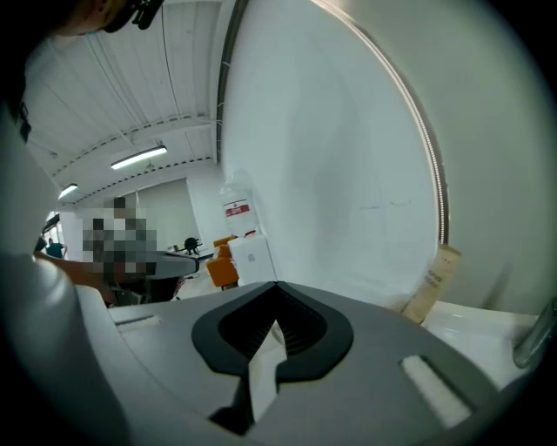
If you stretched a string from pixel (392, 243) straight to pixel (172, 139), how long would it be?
Approx. 349.2 centimeters.
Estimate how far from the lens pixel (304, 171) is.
Approx. 43.4 centimeters.
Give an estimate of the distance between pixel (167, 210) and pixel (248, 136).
Approx. 392.3 centimeters.
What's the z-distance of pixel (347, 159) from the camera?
Approx. 27.7 centimeters.
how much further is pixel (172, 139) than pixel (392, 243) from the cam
Approx. 182.1 centimeters.
